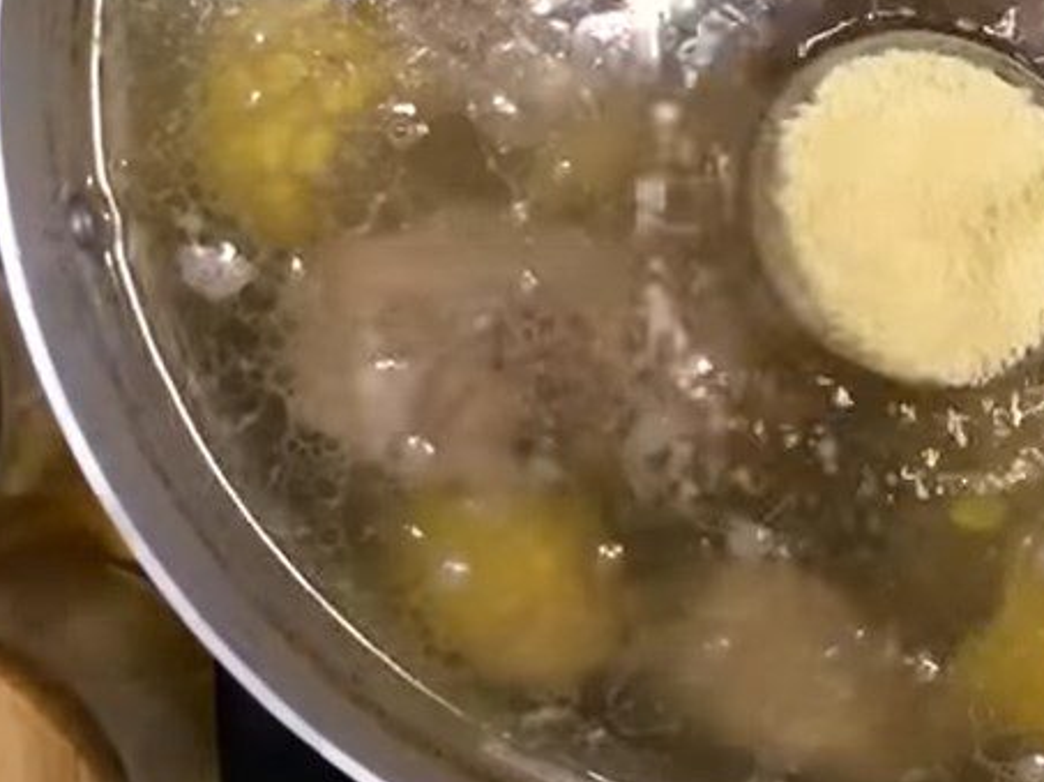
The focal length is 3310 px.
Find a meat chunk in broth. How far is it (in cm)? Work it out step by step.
Position in the image: (441, 340)
Edges: (291, 407), (621, 257)
Span in the image = sqrt((621 - 291)**2 + (407 - 257)**2) = 362 px
Actual span ~ 6.2 cm
Depth = focal length * actual span / span in the image = 3310 * 6.2 / 362 = 56.7 cm
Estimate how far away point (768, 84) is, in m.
0.567
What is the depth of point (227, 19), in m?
0.564
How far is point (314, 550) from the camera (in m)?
0.568
